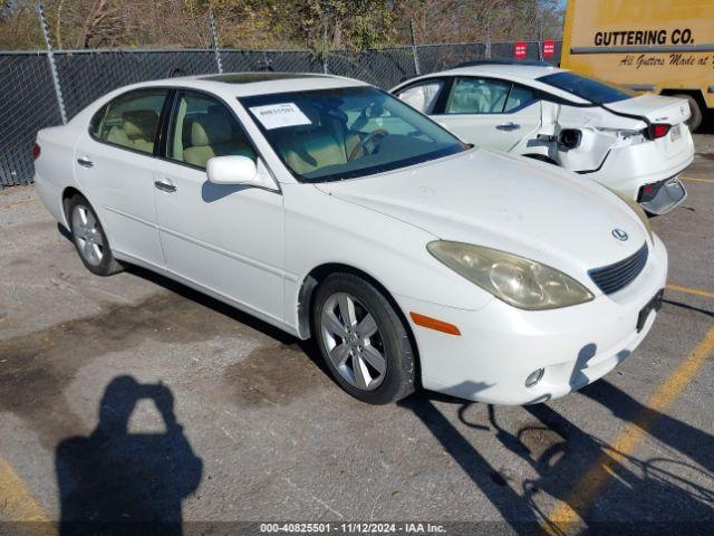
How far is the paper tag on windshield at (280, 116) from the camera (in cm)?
379.5
